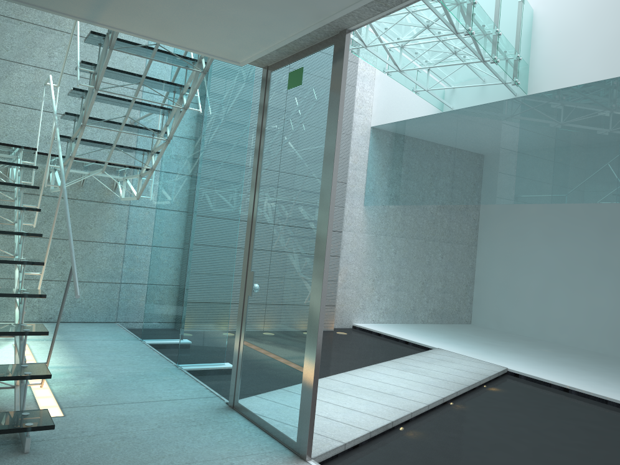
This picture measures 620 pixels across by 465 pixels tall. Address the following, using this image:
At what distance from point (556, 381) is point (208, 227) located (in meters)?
3.36

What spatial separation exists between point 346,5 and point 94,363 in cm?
306

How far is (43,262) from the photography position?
127 inches

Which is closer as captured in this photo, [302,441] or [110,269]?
[302,441]

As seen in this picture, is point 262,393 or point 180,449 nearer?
point 180,449

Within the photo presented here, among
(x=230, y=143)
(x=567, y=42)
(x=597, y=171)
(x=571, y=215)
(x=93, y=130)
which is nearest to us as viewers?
(x=230, y=143)

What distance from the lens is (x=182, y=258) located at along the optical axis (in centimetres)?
423

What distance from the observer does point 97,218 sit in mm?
5552

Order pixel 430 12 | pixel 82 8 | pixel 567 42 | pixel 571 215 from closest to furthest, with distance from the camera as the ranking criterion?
pixel 82 8 < pixel 430 12 < pixel 567 42 < pixel 571 215

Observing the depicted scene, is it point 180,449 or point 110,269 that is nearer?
point 180,449

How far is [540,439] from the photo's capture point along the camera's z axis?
3.44 metres

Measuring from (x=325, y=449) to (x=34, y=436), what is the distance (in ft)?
4.46

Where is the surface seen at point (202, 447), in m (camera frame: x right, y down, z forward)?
(-0.50, 1.01, 2.62)

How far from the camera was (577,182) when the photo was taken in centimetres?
487

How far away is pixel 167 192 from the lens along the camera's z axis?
4.70 meters

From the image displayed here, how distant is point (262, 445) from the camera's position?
2.73 m

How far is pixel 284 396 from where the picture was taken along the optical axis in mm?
2801

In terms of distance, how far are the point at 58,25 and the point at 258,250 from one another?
145 inches

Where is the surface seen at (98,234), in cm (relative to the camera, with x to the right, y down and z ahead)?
(-213, 2, 557)

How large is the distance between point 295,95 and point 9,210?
11.5 feet

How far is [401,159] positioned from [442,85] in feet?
3.40

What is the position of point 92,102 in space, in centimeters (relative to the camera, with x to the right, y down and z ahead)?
(-150, -90, 377)

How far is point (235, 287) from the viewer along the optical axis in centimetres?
340
